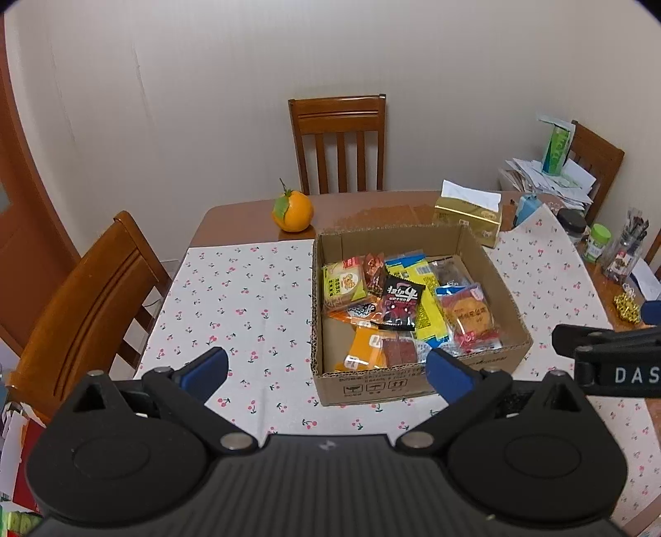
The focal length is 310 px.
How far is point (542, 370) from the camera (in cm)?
33.4
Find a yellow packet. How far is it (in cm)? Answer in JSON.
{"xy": [430, 323], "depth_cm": 38.4}
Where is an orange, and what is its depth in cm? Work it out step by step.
Pixel: (292, 211)
Endpoints: (287, 231), (298, 191)
Size in pixels = √((298 - 287)² + (231 - 191)²) = 41 px
True size ≈ 8.0 cm
Depth = focal length × true size / size in pixels = 310 × 8.0 / 41 = 60.5 cm
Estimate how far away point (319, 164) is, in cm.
121.7
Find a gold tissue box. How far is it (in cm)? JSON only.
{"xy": [483, 220], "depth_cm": 50.3}
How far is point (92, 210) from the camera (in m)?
1.376
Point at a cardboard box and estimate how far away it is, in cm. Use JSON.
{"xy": [331, 340], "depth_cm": 39.3}
